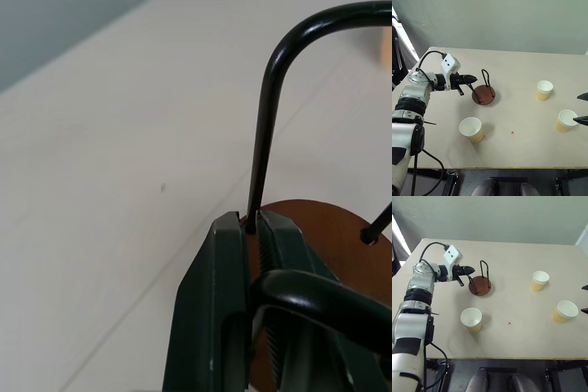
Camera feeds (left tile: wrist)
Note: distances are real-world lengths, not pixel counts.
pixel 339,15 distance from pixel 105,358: 23.1 cm
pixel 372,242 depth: 11.5 cm
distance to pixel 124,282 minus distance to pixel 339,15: 18.6 cm
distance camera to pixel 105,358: 21.8 cm
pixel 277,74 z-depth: 7.2 cm
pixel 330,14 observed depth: 6.4 cm
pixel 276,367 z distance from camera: 7.1 cm
